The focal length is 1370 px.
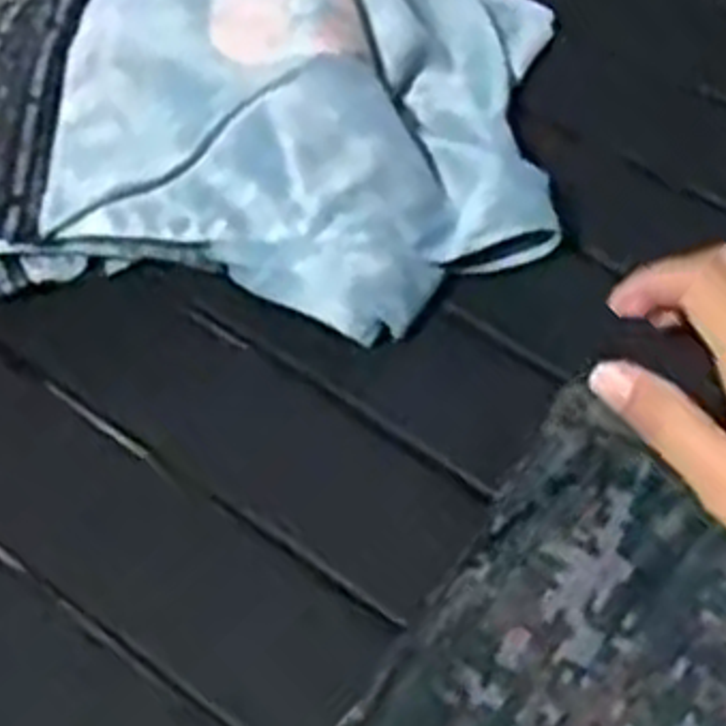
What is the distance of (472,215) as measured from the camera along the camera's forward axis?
51.8 cm

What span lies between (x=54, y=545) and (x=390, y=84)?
0.23m

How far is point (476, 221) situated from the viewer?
514 mm

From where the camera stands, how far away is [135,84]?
545 mm

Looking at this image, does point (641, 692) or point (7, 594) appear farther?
point (7, 594)

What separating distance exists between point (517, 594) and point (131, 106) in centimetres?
24.3

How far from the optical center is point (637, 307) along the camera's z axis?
0.44 metres

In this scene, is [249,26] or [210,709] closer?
[210,709]

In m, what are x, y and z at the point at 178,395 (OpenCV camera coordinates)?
(-0.067, 0.012, 0.519)

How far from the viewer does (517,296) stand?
1.737 feet

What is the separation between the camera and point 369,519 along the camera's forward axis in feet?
1.57

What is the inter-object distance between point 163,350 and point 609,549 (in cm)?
19.1

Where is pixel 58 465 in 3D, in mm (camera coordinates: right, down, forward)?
(-107, 37, 503)

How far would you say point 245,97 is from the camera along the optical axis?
0.53 m

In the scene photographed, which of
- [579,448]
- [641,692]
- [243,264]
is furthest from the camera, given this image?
[243,264]

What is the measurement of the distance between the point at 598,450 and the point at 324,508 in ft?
0.32

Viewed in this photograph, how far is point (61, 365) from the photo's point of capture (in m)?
0.53

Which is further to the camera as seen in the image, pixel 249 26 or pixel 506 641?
pixel 249 26

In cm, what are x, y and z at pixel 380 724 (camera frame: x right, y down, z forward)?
(0.5, 10.9, 41.5)

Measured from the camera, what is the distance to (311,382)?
0.52m

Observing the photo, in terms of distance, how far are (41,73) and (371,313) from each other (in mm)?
164

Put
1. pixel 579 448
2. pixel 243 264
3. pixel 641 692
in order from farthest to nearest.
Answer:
pixel 243 264 → pixel 579 448 → pixel 641 692

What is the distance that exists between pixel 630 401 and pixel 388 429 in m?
0.11
